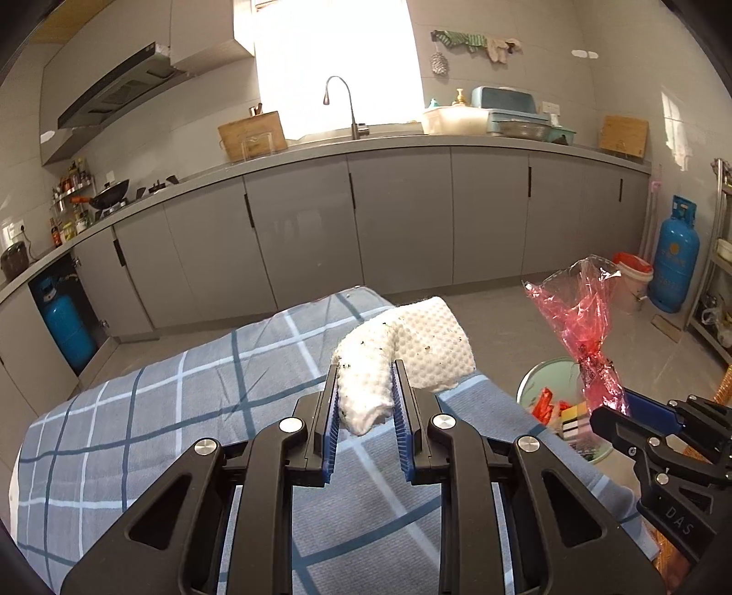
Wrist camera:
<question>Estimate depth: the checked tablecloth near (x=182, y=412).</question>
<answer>About 30.8 cm</answer>
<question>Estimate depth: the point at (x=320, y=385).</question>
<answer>About 34.6 cm</answer>
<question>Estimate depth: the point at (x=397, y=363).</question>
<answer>About 11.4 cm</answer>
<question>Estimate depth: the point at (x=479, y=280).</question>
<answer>About 132.6 cm</answer>
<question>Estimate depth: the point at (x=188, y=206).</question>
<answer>About 101.6 cm</answer>
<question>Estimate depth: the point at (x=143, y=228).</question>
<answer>About 102.4 cm</answer>
